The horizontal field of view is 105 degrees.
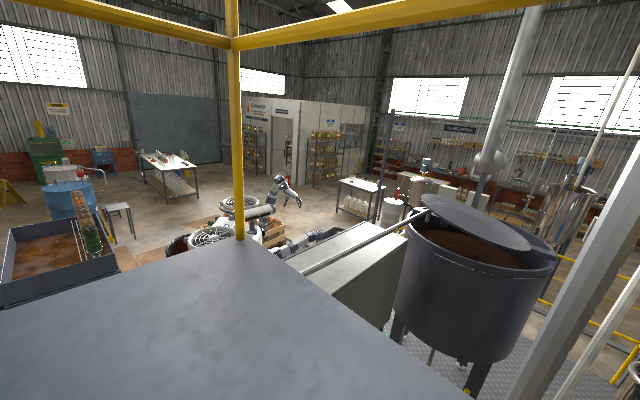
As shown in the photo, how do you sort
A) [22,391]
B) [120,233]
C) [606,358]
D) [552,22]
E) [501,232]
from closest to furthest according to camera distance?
[22,391] < [501,232] < [606,358] < [120,233] < [552,22]

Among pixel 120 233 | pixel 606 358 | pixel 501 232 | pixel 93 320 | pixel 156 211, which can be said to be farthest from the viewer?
pixel 156 211

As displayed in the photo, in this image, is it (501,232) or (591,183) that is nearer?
(501,232)

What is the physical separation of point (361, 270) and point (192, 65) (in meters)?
10.34

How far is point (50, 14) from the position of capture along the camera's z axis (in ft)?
20.39

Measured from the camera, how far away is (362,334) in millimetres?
456

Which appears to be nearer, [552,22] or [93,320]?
[93,320]

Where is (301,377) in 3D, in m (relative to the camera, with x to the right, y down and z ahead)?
(-0.028, 0.270, 0.376)

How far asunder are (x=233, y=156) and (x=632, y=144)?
9.04 metres

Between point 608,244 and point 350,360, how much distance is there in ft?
1.20

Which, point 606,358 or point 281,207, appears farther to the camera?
point 281,207

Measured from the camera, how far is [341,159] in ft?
31.41

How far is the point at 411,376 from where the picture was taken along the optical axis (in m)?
0.39

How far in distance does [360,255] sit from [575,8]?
8900mm

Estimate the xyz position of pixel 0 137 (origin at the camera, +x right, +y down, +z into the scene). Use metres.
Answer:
(-8.028, -1.570, 6.215)

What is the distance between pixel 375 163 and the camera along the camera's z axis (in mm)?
10410

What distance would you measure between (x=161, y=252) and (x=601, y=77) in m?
10.25

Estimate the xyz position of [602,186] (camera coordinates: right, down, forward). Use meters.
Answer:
(7.076, -0.338, 6.195)

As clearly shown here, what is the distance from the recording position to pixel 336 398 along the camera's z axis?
1.157 ft

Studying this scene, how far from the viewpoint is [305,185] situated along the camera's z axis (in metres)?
8.36

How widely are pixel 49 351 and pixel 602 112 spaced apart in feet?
30.71

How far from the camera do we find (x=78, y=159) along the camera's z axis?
7.31 m

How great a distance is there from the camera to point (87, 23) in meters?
6.69
